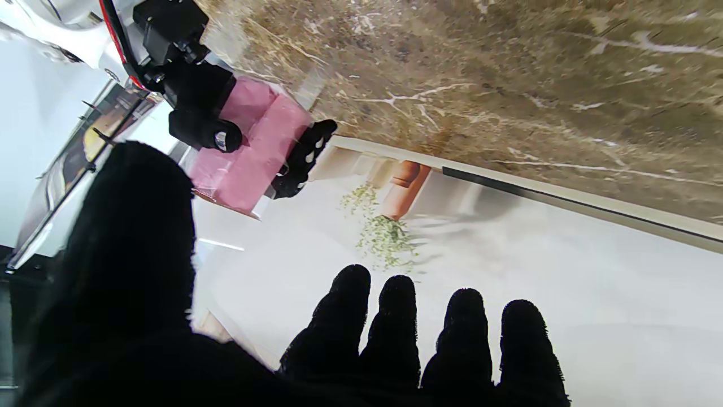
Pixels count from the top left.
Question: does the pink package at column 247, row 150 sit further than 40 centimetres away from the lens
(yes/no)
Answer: No

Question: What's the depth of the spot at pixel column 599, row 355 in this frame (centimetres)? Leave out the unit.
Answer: 45

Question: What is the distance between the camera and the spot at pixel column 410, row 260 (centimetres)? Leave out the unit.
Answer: 69

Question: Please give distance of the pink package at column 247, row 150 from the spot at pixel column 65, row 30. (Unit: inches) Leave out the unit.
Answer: 6

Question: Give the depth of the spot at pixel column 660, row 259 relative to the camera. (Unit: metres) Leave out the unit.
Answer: 0.46

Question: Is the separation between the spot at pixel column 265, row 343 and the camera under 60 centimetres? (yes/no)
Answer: No

